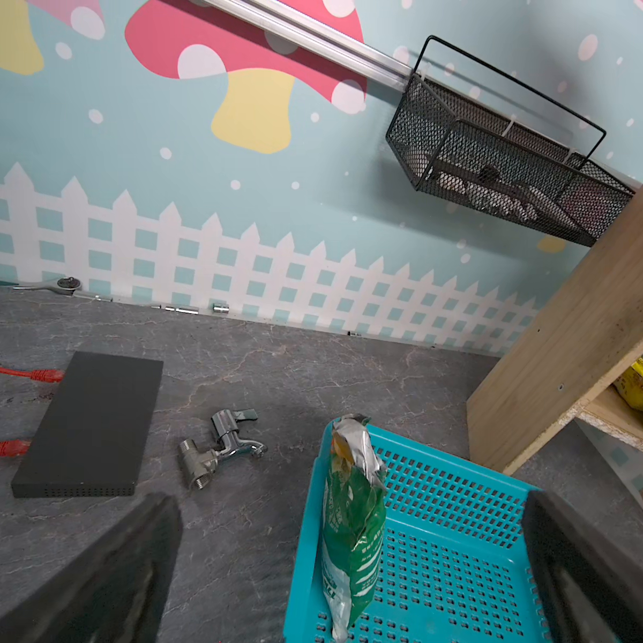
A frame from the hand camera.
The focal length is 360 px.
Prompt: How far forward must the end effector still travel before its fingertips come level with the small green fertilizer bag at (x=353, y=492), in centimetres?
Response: Along the gripper's pointing direction, the small green fertilizer bag at (x=353, y=492) lies ahead of the fingertips by 13.8 cm.

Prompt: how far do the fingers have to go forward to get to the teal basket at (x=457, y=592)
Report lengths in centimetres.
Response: The axial distance from the jaws to the teal basket at (x=457, y=592) is 17.2 cm.

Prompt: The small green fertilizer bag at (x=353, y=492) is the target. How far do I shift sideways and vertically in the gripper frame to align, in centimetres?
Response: The alignment correction needed for the small green fertilizer bag at (x=353, y=492) in gripper coordinates is 0.7 cm to the right and 16.7 cm down.

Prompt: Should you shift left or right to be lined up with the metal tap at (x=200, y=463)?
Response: Relative to the gripper, the metal tap at (x=200, y=463) is on the left.

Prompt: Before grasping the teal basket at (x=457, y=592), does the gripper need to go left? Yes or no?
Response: no

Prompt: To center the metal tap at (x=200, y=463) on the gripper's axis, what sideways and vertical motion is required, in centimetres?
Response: The alignment correction needed for the metal tap at (x=200, y=463) in the end effector's frame is 16.4 cm to the left and 23.8 cm down.

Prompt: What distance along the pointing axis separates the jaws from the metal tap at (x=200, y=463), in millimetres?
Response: Moving straight along its axis, the tool tip reaches the level of the metal tap at (x=200, y=463) after 228 mm.

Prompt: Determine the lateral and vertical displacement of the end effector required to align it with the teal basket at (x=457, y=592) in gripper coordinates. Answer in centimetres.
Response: The sideways and vertical offset from the gripper's axis to the teal basket at (x=457, y=592) is 13.0 cm to the right and 37.1 cm down.

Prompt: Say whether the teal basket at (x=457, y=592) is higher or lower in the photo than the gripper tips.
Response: The teal basket at (x=457, y=592) is lower in the photo.

